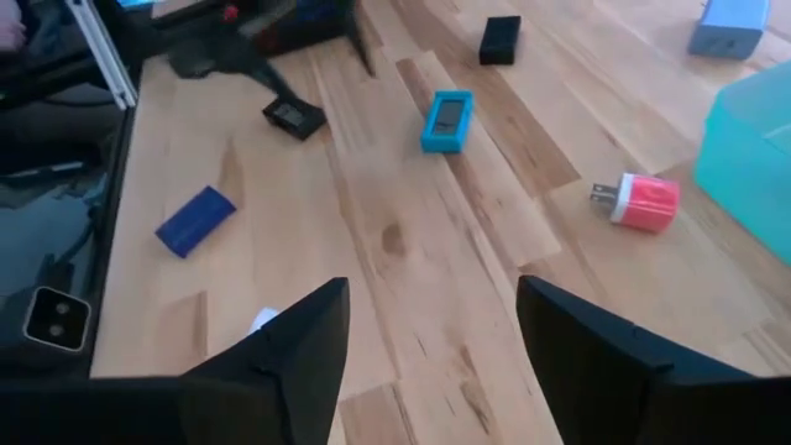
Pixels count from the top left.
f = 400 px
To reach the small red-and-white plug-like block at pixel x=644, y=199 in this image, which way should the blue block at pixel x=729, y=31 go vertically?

down

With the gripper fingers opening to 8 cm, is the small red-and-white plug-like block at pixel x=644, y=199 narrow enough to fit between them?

yes

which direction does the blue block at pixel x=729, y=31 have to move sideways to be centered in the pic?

left

